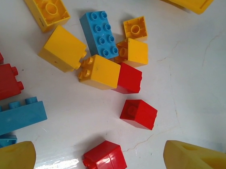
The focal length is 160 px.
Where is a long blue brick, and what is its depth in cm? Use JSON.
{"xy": [5, 121], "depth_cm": 13.6}
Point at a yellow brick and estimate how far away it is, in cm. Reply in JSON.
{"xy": [99, 71], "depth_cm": 18.9}
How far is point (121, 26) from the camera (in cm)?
25.2
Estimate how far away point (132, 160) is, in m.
0.247
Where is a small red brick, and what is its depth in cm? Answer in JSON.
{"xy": [103, 162], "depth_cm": 18.4}
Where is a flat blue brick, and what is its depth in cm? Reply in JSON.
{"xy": [98, 33], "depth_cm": 20.6}
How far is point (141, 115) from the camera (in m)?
0.220
